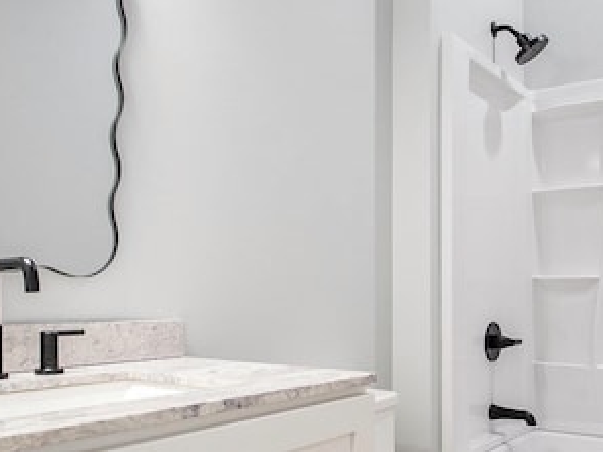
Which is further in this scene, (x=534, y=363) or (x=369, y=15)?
(x=534, y=363)

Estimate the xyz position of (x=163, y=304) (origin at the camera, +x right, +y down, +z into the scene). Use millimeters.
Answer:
(-322, 195, 1614)

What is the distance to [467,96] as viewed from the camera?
7.97 feet

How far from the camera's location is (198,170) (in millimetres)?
1731

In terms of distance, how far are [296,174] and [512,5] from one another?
166 cm

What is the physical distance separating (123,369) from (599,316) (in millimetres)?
2115

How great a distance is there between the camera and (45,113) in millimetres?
1477

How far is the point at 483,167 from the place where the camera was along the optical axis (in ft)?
8.31

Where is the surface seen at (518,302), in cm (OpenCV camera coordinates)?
(95, 33, 271)

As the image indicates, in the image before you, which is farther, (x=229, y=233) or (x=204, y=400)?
(x=229, y=233)

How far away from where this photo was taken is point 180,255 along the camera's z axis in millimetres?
1669

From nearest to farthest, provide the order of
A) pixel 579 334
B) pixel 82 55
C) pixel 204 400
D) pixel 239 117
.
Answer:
pixel 204 400
pixel 82 55
pixel 239 117
pixel 579 334

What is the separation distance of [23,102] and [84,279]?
0.38 meters

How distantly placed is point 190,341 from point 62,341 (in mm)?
345

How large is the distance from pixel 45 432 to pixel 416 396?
167cm

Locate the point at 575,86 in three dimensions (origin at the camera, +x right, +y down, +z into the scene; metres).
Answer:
(1.23, -0.62, 2.83)

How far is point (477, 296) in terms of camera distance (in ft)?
7.92

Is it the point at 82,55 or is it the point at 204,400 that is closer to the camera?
the point at 204,400

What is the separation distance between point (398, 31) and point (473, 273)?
3.06ft

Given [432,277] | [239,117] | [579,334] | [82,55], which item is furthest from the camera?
[579,334]

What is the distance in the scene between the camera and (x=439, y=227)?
7.51 feet

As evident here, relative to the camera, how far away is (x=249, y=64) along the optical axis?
191cm

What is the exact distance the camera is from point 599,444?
8.21ft
